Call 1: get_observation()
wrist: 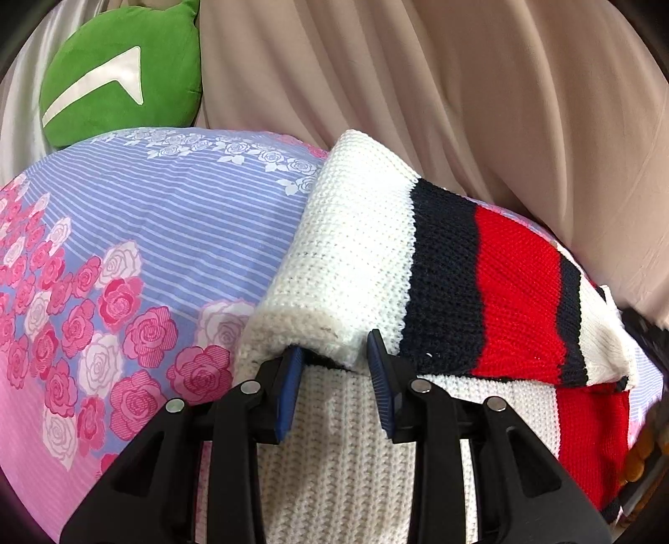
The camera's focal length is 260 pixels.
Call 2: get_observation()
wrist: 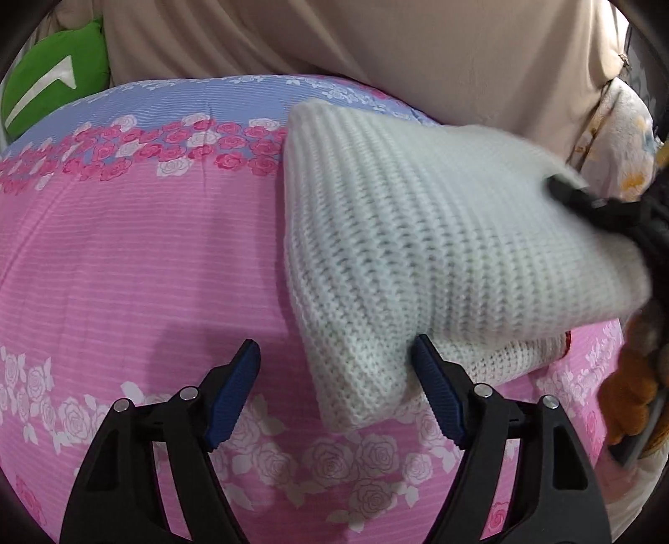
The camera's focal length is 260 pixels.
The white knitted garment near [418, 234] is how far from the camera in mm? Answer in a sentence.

I'd estimate 101 mm.

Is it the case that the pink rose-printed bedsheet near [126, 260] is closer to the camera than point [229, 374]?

no

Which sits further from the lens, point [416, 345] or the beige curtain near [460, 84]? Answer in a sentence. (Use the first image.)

The beige curtain near [460, 84], it's more distant.

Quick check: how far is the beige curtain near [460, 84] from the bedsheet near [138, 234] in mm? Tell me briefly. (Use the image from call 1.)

Straight line: 333 mm.

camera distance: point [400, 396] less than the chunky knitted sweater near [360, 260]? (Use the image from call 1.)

yes

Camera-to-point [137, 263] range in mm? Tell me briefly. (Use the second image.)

Close to 129 mm.

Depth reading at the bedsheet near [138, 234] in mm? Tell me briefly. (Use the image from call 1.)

131 mm from the camera.

